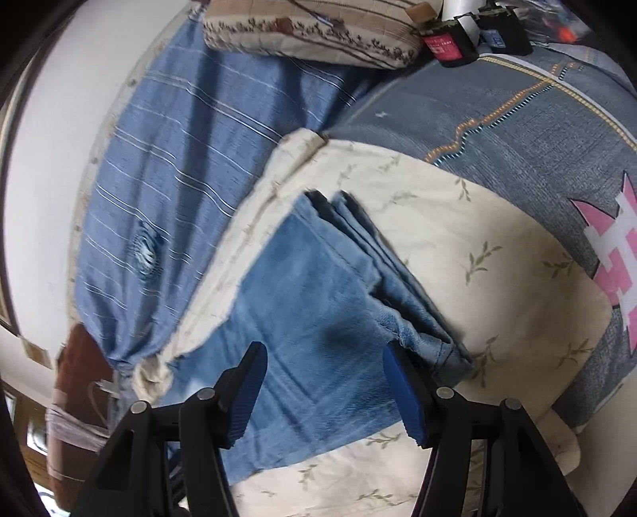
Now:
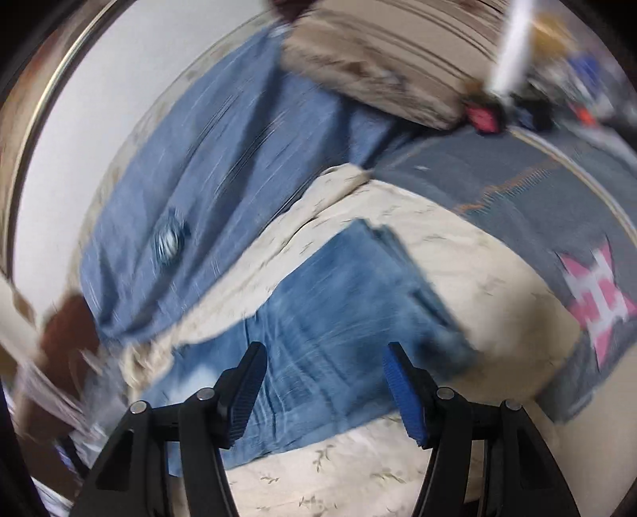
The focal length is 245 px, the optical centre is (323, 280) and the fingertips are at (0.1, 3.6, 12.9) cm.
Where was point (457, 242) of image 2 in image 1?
[433, 199]
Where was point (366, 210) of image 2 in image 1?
[325, 176]
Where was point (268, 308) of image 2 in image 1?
[235, 312]
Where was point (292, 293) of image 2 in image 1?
[250, 293]
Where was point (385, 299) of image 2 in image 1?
[347, 292]
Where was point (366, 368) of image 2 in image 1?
[332, 381]
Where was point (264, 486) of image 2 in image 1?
[266, 499]
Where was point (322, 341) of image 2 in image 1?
[281, 351]
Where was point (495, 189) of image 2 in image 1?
[473, 123]
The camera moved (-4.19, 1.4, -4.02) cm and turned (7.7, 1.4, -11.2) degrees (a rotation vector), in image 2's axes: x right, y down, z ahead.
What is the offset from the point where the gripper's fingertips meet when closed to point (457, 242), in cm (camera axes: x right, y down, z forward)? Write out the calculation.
Match in image 1: (433, 199)
Lens distortion: too large to triangulate
Estimated depth ≈ 18.5 cm
Right of the camera ≈ 11.5 cm
Down from the camera ≈ -3.3 cm
Offset = (right, down, depth) - fingertips = (11.5, -3.3, 18.5) - (0.1, 3.6, 12.9) = (11.4, -6.9, 5.6) cm
Between the fingers? no
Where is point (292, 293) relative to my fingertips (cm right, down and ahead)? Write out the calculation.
Match in image 1: (250, 293)
Lens distortion: small
Corrected for the turn = (250, 293) rotated by (-7.7, -1.4, 11.2) degrees = (238, 311)
Parallax in x = 238 - 292 = -54 px
Pixels from centre = 238 - 323 = -85 px
Depth = (focal length * move right - pixels from centre * move ahead) / parallax = (245 * (-4.19) - (-85) * (-4.02)) / (-54) = (-1026.55 - 341.7) / (-54) = -1368.25 / (-54) = 25.3 cm
Right of the camera = (x - centre x) * depth / focal length = (292 - 323) * 25.3 / 245 = -3.2 cm
Down from the camera = (y - centre y) * depth / focal length = (293 - 280) * 25.3 / 245 = 1.3 cm
Offset = (right, down, depth) - fingertips = (-3.2, 1.3, 25.3) - (0.1, 3.6, 12.9) = (-3.3, -2.3, 12.4) cm
Between the fingers? no
